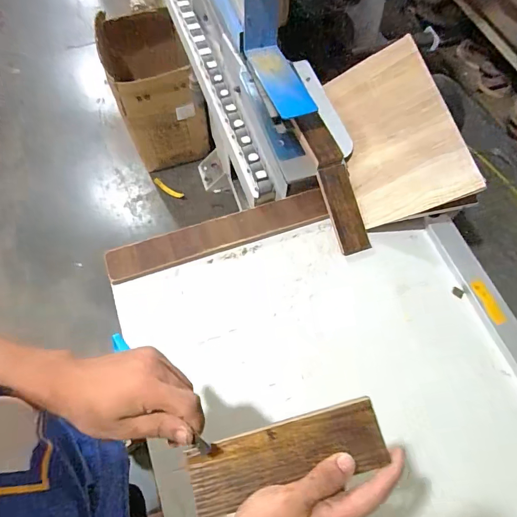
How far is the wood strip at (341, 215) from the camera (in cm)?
81.0
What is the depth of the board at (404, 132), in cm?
82.2
